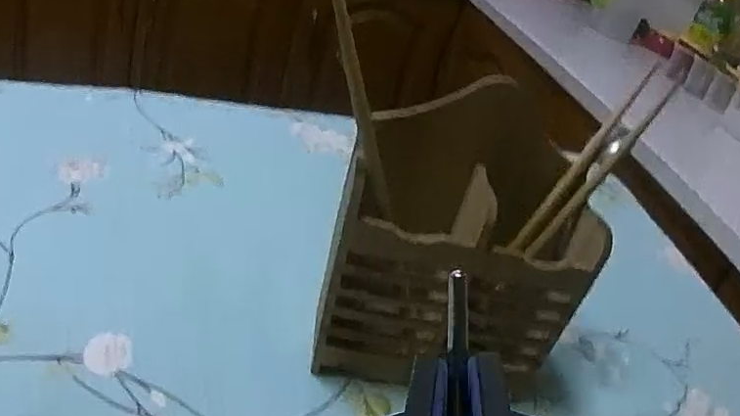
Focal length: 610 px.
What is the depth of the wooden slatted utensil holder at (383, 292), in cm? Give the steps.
Physical span ≈ 14.9 cm
Edge pixels: (338, 214), (608, 253)
Span in the image = √((608 − 338)² + (253 − 214)²) = 273 px
Distance from the camera = focal length × physical span / span in the image = 610 × 14.9 / 273 = 33.3 cm
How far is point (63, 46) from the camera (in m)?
1.065
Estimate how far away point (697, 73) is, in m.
1.118
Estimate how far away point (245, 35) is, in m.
1.204
